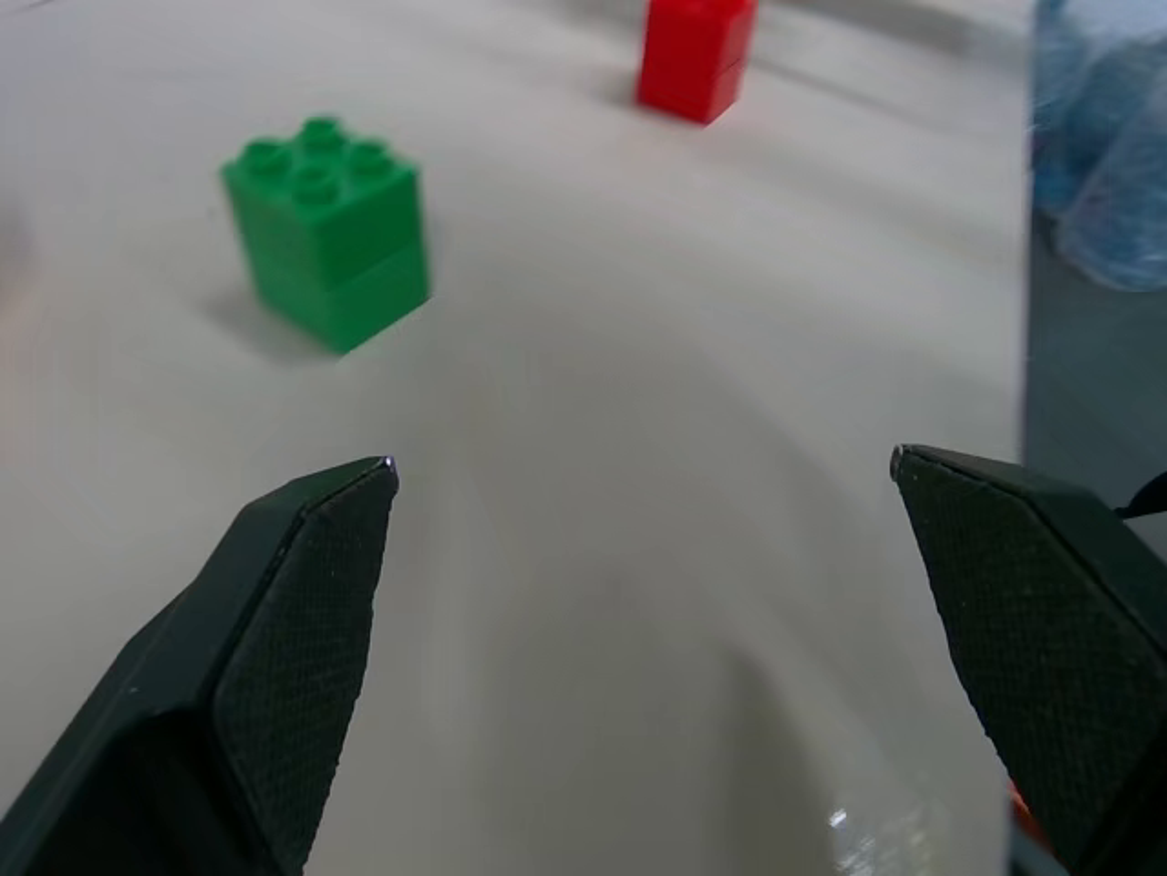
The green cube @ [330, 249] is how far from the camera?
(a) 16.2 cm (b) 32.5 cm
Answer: (a) 16.2 cm
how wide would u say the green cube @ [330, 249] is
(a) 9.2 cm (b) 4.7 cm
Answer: (b) 4.7 cm
